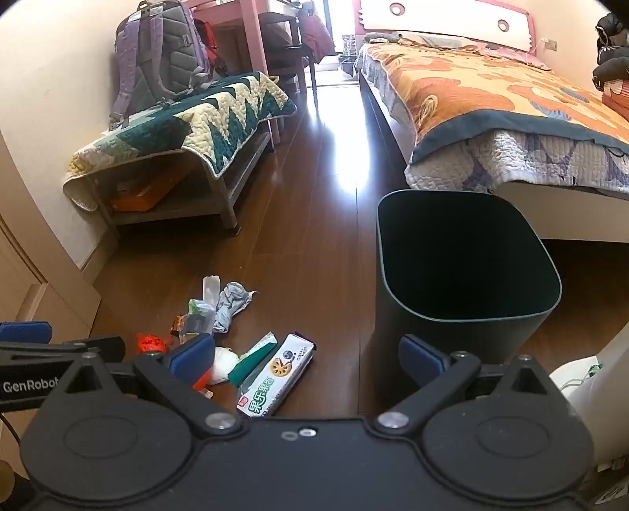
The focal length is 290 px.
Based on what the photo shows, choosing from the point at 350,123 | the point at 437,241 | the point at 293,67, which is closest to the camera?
the point at 437,241

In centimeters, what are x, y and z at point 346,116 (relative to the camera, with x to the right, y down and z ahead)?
(22.2, -87.6, 152.4)

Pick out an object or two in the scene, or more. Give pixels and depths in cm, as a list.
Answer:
- backpack (161, 51): 68.4 cm
- bed (503, 110): 32.7 cm
- dark green bin (464, 275): 44.4 cm
- cracker wrapper (277, 374): 46.4 cm

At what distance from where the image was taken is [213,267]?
29.21 inches

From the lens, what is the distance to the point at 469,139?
0.361 metres

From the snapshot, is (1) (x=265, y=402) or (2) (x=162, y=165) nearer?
(1) (x=265, y=402)

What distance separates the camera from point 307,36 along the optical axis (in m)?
1.406

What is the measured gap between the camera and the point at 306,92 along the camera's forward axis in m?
1.911

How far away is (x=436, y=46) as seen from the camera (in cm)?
130.3

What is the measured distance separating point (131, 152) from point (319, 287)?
580 mm

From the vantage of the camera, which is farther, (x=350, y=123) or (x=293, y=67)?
(x=293, y=67)

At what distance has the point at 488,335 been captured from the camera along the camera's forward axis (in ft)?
0.816

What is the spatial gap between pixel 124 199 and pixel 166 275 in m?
0.304

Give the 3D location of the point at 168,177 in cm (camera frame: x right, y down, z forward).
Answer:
(-44.8, -29.0, 83.4)

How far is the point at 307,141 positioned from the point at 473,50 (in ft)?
4.350

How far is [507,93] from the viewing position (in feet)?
1.294

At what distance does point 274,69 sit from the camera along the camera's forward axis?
1.660 m

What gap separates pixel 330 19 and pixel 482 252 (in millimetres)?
3001
